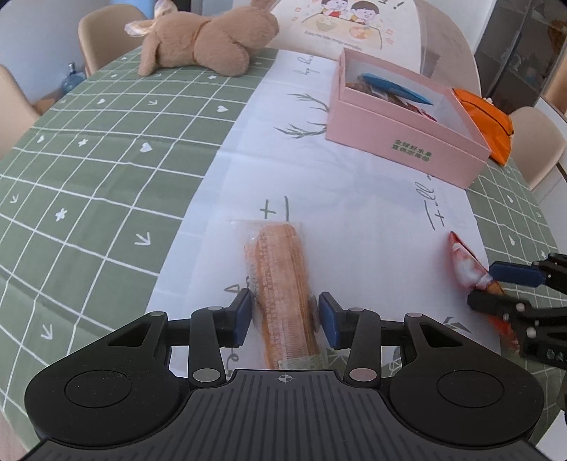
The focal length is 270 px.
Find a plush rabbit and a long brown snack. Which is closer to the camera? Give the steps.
Plush rabbit: at (221, 44), depth: about 31.0 cm
Long brown snack: at (282, 296), depth: about 14.0 cm
Comparison: 14.0 < 31.0
Closer to the camera: long brown snack
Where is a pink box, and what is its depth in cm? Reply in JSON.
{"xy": [449, 149], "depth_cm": 24.7}
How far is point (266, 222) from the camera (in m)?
0.21
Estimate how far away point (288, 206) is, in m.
0.22
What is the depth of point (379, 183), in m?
0.26
